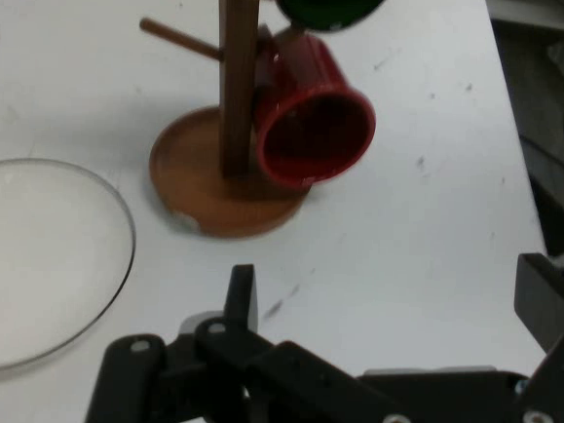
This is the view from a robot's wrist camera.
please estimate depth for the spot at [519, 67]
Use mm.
The depth is 1531 millimeters.
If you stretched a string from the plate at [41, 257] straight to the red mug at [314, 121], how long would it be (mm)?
About 253 millimeters.
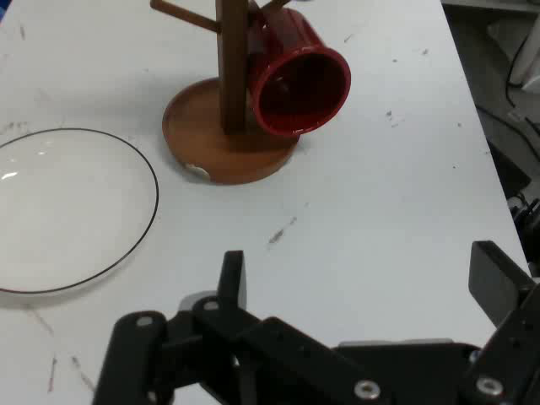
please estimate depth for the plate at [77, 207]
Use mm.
The depth is 481 millimeters.
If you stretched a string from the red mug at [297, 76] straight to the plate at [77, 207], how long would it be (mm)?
About 258 millimeters.
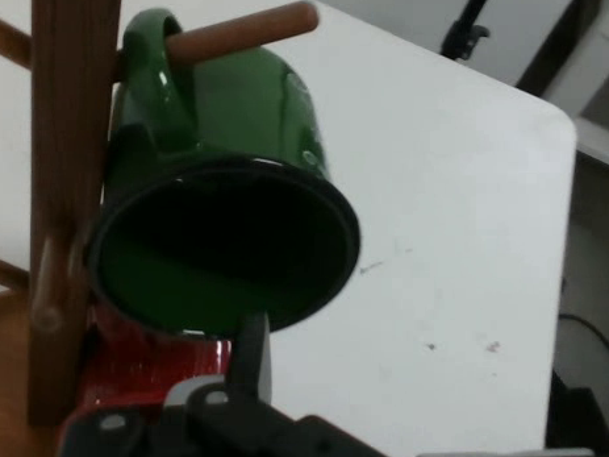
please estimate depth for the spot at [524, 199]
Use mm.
The depth is 630 millimeters.
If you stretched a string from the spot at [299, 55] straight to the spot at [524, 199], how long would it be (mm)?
About 217 millimeters.
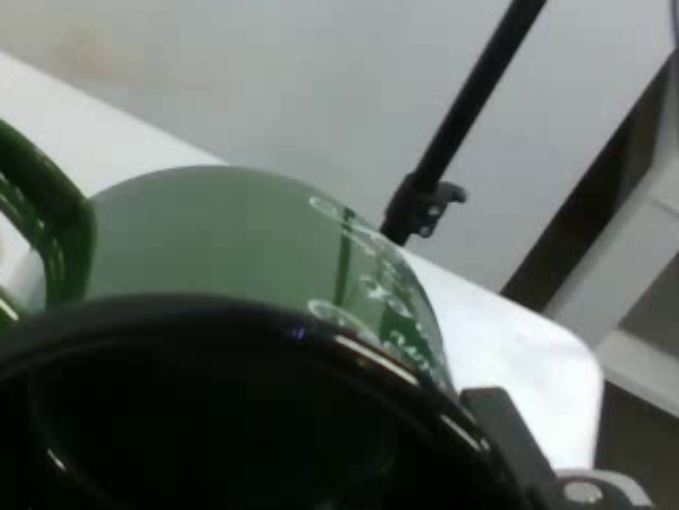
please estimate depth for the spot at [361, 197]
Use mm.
The depth is 1193 millimeters.
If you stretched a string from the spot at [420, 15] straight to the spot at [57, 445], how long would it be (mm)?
About 900 millimeters.
